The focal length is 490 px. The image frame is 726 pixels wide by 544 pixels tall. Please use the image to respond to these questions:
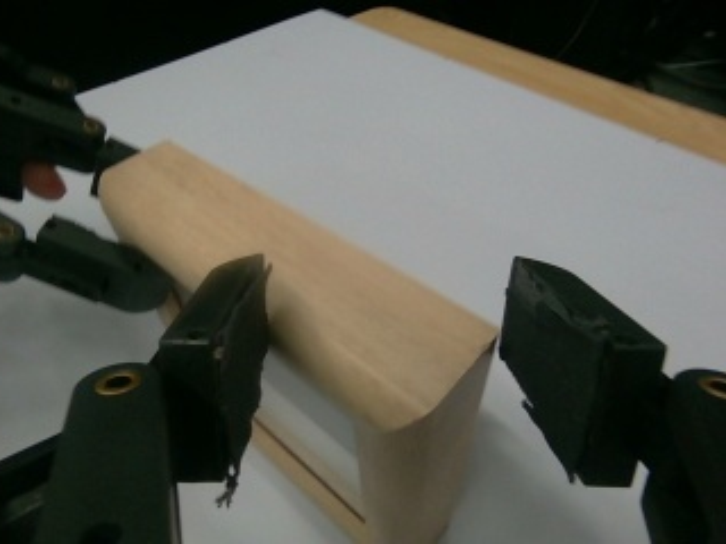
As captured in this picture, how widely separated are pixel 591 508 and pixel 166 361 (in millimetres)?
182

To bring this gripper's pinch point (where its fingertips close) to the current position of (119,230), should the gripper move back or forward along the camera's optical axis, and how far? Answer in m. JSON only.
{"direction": "forward", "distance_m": 0.031}

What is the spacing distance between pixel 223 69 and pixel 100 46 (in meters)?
0.434

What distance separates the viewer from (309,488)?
0.643ft

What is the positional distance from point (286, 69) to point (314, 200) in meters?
0.208

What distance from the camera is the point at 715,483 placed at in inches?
2.04

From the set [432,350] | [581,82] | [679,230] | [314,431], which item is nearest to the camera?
[432,350]

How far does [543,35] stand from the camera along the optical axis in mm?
1420

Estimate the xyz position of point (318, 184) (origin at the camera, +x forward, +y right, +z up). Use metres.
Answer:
(0.337, -0.031, 0.060)

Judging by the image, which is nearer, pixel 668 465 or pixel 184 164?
pixel 668 465

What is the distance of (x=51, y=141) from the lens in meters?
0.168

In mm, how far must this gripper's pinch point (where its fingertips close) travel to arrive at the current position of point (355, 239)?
186

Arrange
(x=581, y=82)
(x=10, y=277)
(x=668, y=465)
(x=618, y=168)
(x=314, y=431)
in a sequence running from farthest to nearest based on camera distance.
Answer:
1. (x=581, y=82)
2. (x=618, y=168)
3. (x=314, y=431)
4. (x=10, y=277)
5. (x=668, y=465)

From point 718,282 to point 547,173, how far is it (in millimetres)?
117

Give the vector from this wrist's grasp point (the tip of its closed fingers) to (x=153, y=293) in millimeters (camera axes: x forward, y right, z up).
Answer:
(35, -67, 0)

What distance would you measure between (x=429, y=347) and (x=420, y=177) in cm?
25.2

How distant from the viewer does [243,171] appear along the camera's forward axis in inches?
13.88

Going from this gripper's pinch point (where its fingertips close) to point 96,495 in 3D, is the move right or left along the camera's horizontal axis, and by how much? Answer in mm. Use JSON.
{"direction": "left", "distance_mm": 29}

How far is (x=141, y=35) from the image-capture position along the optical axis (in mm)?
792

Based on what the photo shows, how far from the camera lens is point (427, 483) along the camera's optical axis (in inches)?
4.67

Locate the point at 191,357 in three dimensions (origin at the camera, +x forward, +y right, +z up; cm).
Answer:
(6.6, -2.3, -1.2)

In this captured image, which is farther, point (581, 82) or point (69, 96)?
point (581, 82)

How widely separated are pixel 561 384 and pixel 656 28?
6.329 feet

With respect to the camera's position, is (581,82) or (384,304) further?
(581,82)

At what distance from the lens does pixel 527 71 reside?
482mm

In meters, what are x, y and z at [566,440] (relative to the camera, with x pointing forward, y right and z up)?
(0.077, 0.031, -0.026)

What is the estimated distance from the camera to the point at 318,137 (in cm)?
37.8
